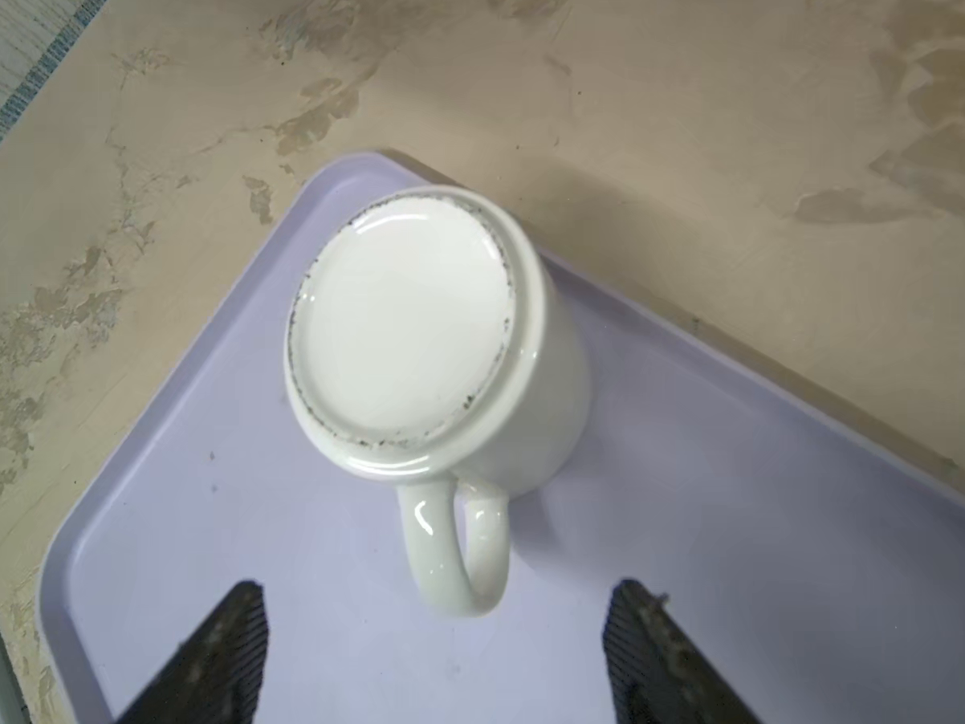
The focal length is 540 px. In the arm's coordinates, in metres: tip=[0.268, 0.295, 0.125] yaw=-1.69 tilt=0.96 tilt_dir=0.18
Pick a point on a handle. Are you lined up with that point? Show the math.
Handle: pixel (463, 585)
Where the gripper would land if lowered vertically: (555, 597)
Gap right in the picture: about -0.013 m
Gap up in the picture: about 0.005 m
Picture right, in the arm's axes = (cos(yaw), sin(yaw)) = (cos(-1.69), sin(-1.69)) = (-0.119, -0.993)
Picture up, in the arm's axes = (-sin(yaw), cos(yaw)) = (0.993, -0.119)
Move = gap right * picture right + gap up * picture up = -0.013 * (-0.119, -0.993) + 0.005 * (0.993, -0.119) = (0.007, 0.012) m
New position = tip + move = (0.268, 0.295) + (0.007, 0.012) = (0.275, 0.307) m
Distance to move = sqrt(0.007^2 + 0.012^2) = 0.014 m
Lined up (within 0.02 m)? 0.014 < 0.02, so yes
